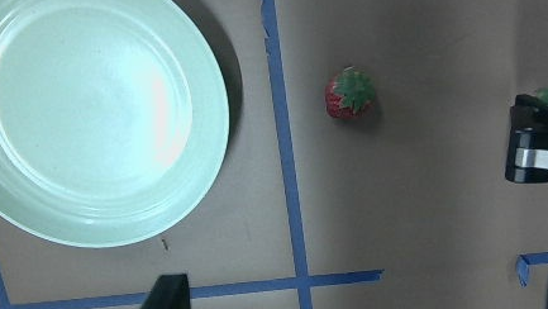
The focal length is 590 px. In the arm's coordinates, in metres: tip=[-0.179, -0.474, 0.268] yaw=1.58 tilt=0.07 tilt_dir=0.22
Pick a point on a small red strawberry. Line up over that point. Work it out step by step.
Small red strawberry: pixel (348, 93)
Where the gripper would land: (344, 106)
Gap right in the image ≈ 0.003 m
Gap up in the image ≈ 0.009 m
Image right, in the arm's axes = (cos(yaw), sin(yaw)) = (cos(1.58), sin(1.58)) = (-0.009, 1.000)
Image up, in the arm's axes = (-sin(yaw), cos(yaw)) = (-1.000, -0.009)
Move = gap right · image right + gap up · image up = 0.003 · (-0.009, 1.000) + 0.009 · (-1.000, -0.009) = (-0.009, 0.003) m
Target = tip + move = (-0.179, -0.474) + (-0.009, 0.003) = (-0.188, -0.471) m
Distance to move = √((-0.009)² + 0.003²) = 0.009 m
Lined up already (within 0.02 m)? 0.009 < 0.02, so yes
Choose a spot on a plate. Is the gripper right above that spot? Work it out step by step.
Plate: pixel (81, 112)
Where the gripper would land: (344, 106)
Gap right in the image ≈ -0.182 m
Gap up in the image ≈ -0.006 m
Image right, in the arm's axes = (cos(yaw), sin(yaw)) = (cos(1.58), sin(1.58)) = (-0.009, 1.000)
Image up, in the arm's axes = (-sin(yaw), cos(yaw)) = (-1.000, -0.009)
Move = gap right · image right + gap up · image up = -0.182 · (-0.009, 1.000) + (-0.006) · (-1.000, -0.009) = (0.008, -0.182) m
Target = tip + move = (-0.179, -0.474) + (0.008, -0.182) = (-0.171, -0.656) m
Distance to move = √(0.008² + (-0.182)²) = 0.182 m
Lined up (within 0.02 m)? 0.182 ≥ 0.02, so no
